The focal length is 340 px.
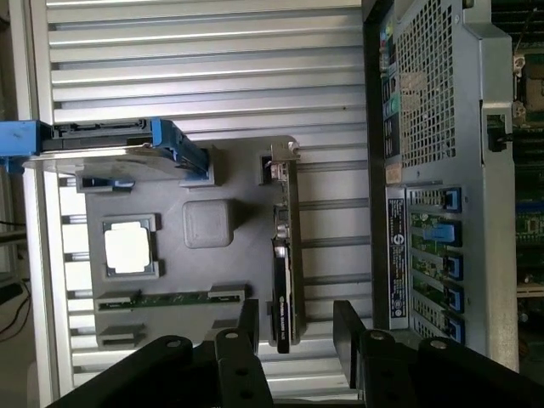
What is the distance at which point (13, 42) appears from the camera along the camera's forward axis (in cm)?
34.0

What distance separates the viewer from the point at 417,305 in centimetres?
31.4

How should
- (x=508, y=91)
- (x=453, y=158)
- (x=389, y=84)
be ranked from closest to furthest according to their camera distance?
(x=508, y=91) < (x=453, y=158) < (x=389, y=84)

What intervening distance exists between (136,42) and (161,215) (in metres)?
0.182

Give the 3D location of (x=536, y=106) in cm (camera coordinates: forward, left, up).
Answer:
(32.1, -25.7, 9.8)

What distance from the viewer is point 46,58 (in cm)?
34.4

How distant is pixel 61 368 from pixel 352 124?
40.1cm

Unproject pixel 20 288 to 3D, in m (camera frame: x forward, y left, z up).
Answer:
(1.177, 0.892, -0.287)

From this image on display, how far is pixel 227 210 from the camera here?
205mm

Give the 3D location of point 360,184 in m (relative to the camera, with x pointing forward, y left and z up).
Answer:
(0.348, -0.093, 0.025)

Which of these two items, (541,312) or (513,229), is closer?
(513,229)

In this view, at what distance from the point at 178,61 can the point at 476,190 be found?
0.301m

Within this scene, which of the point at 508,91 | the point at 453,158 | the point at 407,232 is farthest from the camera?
the point at 407,232

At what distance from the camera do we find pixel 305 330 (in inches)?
13.74

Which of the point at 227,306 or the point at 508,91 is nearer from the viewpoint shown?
the point at 508,91

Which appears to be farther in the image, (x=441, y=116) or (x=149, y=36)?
(x=149, y=36)

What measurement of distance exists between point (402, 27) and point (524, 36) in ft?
0.482

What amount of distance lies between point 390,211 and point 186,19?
0.937 ft

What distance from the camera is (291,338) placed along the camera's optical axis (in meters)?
0.290

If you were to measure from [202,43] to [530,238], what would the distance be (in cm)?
38.5

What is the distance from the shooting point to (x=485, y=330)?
180 mm

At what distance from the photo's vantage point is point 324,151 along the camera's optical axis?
348 mm

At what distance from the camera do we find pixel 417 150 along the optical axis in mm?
256
